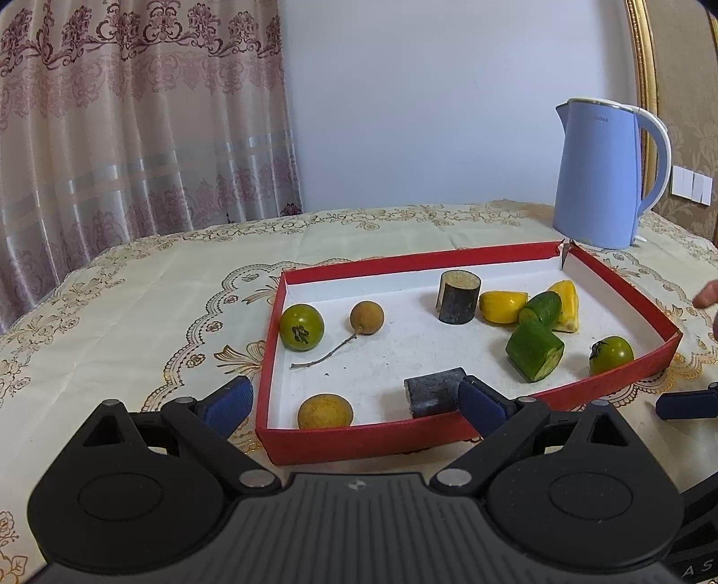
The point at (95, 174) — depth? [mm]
613 millimeters
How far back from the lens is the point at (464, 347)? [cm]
24.5 centimeters
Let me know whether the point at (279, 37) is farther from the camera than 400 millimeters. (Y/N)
Y
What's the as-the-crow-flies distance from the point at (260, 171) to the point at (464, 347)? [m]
1.157 meters
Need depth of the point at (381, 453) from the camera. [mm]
166 millimeters
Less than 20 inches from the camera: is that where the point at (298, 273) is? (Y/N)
Y
